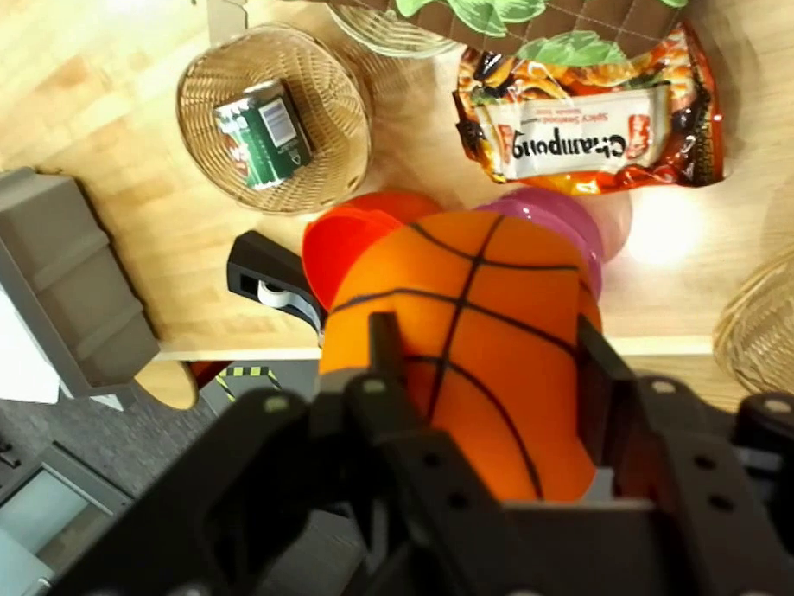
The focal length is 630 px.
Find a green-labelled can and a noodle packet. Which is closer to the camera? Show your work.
Green-labelled can: at (257, 118), depth: about 52.0 cm
Noodle packet: at (606, 127), depth: about 39.1 cm
Comparison: 39.1 < 52.0
Closer to the camera: noodle packet
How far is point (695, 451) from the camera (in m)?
0.098
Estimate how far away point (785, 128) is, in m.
0.377
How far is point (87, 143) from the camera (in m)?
0.795
